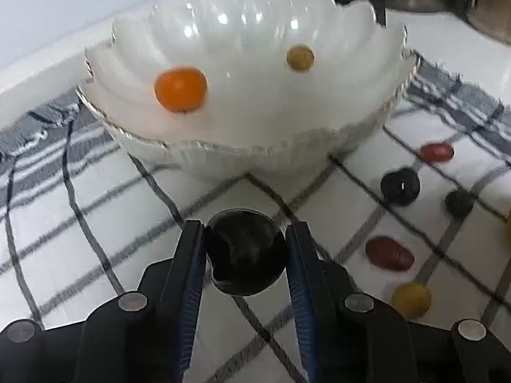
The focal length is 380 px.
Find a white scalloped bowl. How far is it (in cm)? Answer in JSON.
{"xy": [127, 62], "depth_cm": 35.4}
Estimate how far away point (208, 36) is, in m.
0.409
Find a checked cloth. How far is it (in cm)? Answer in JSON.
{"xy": [3, 209], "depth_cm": 26.9}
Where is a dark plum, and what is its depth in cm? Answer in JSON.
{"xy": [246, 251], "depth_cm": 11.2}
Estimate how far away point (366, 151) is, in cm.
29.3
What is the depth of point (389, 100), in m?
0.224
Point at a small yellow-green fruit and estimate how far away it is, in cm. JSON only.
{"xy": [301, 57], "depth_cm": 36.7}
